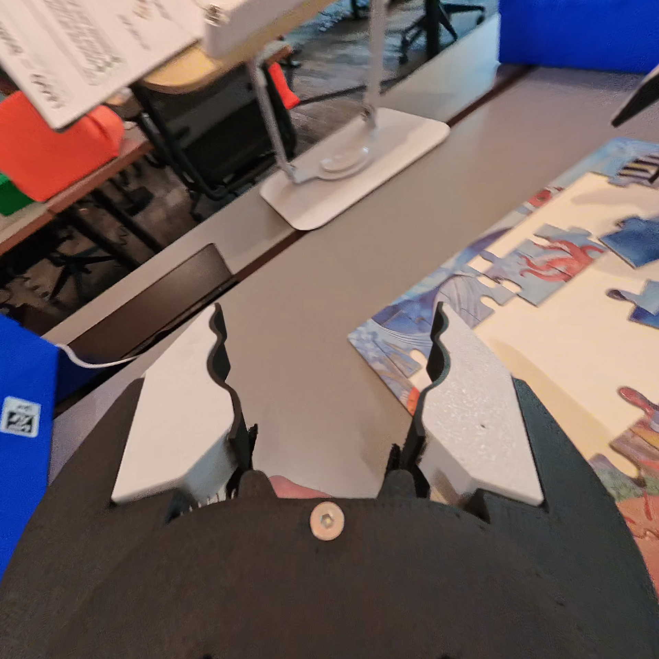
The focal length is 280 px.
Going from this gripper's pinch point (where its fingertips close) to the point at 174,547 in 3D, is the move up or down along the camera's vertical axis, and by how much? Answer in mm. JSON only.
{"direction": "down", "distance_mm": 52}

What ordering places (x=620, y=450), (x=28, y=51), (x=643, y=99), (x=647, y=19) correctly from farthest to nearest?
(x=647, y=19)
(x=28, y=51)
(x=643, y=99)
(x=620, y=450)

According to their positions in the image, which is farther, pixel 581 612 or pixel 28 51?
pixel 28 51

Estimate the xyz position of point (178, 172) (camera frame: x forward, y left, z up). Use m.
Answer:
(1.196, 0.652, 0.678)

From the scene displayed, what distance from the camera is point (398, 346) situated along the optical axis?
21.5 centimetres

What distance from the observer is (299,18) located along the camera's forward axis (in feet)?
0.748

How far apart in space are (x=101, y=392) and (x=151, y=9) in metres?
0.343

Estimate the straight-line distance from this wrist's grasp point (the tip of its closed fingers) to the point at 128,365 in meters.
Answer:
0.280

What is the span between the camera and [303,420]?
0.687ft

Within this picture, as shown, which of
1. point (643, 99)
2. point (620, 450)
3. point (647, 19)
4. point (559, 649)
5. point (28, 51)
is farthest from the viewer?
point (647, 19)

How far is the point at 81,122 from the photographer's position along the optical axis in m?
1.020

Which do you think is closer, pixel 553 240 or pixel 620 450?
pixel 620 450

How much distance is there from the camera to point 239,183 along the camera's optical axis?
1.228m

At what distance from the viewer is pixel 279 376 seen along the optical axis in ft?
0.776

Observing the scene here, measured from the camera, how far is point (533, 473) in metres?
0.060

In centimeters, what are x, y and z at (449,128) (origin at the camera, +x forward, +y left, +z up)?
(33.3, -14.4, 24.2)

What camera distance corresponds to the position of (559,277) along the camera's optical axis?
201 mm

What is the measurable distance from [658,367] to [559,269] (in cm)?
8.3

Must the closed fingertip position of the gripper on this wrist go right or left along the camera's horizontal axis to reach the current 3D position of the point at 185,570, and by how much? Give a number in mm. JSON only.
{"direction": "left", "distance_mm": 23}

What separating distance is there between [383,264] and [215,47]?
213 mm

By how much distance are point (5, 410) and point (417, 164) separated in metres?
0.497

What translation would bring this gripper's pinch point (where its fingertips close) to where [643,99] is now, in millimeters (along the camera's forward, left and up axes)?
(20, -195, 127)

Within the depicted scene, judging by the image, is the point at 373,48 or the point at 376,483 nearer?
the point at 376,483

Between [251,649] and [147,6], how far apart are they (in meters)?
0.356

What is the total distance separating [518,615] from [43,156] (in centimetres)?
167.2

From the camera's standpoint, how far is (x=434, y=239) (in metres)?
0.257

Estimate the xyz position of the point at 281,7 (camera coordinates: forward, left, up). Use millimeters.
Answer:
(213, 37, 249)
